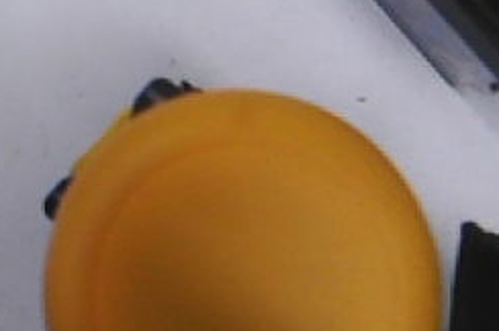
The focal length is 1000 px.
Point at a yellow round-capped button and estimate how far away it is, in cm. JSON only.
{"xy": [242, 274], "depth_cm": 9.4}
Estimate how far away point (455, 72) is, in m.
0.164
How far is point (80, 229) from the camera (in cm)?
9.6
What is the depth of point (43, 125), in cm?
17.1
